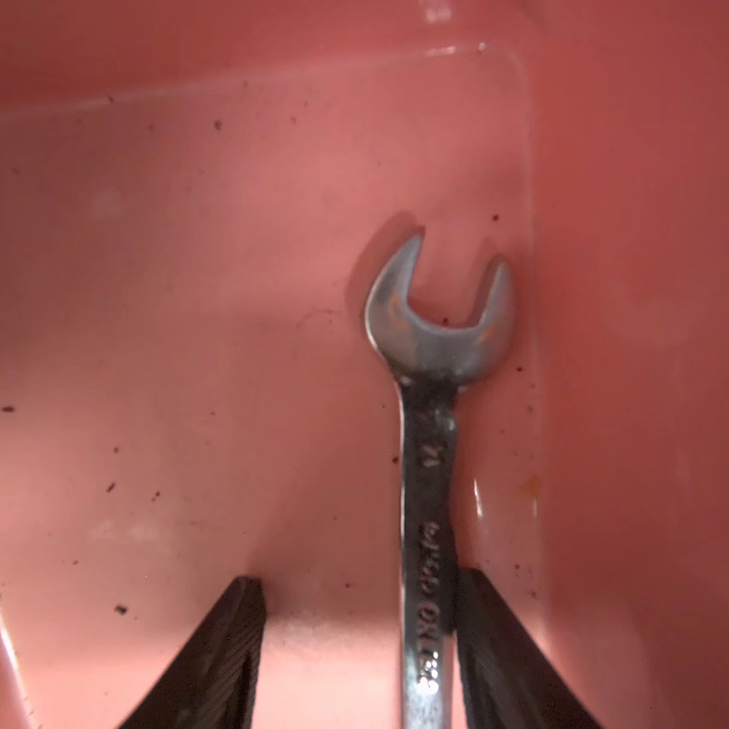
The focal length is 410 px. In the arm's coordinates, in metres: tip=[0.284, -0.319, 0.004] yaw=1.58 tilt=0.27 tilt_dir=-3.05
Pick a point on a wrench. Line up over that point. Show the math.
Wrench: at (435, 358)
Where the gripper would land: (363, 589)
Offset right in the picture ≈ 0.014 m
Offset up in the picture ≈ 0.053 m
Picture right, in the arm's axes = (cos(yaw), sin(yaw)) = (cos(1.58), sin(1.58)) = (-0.009, 1.000)
Picture up, in the arm's axes = (-sin(yaw), cos(yaw)) = (-1.000, -0.009)
Move = offset right · picture right + offset up · picture up = 0.014 · (-0.009, 1.000) + 0.053 · (-1.000, -0.009) = (-0.053, 0.014) m
Target = tip + move = (0.284, -0.319) + (-0.053, 0.014) = (0.231, -0.305) m
Length of the move = √((-0.053)² + 0.014²) = 0.055 m
Lined up already (within 0.02 m)? 0.055 ≥ 0.02, so no
